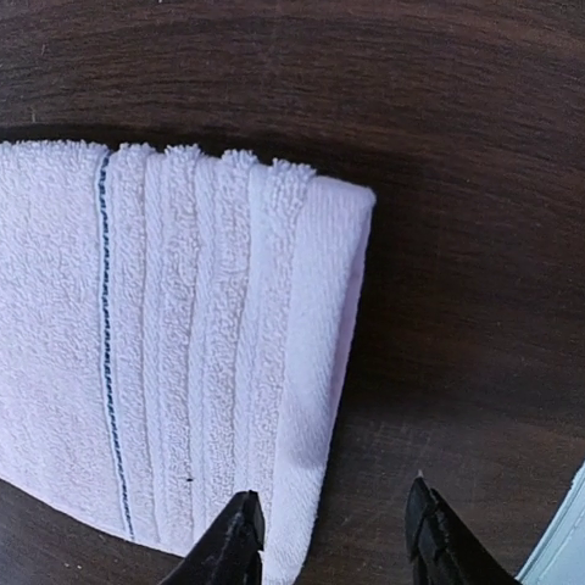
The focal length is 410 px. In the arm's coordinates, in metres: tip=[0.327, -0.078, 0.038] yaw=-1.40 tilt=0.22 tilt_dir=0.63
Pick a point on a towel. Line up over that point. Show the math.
Towel: at (145, 307)
Where the gripper would land: (344, 447)
Gap right in the picture ≈ -0.054 m
Gap up in the picture ≈ 0.047 m
Picture right, in the arm's axes = (cos(yaw), sin(yaw)) = (cos(-1.40), sin(-1.40)) = (0.170, -0.985)
Picture up, in the arm's axes = (-sin(yaw), cos(yaw)) = (0.985, 0.170)
Move = gap right × picture right + gap up × picture up = -0.054 × (0.170, -0.985) + 0.047 × (0.985, 0.170) = (0.037, 0.061) m
New position = tip + move = (0.327, -0.078) + (0.037, 0.061) = (0.364, -0.017) m
Distance to move = √(0.037² + 0.061²) = 0.071 m
Lined up before moving (within 0.02 m)? 0.071 ≥ 0.02, so no
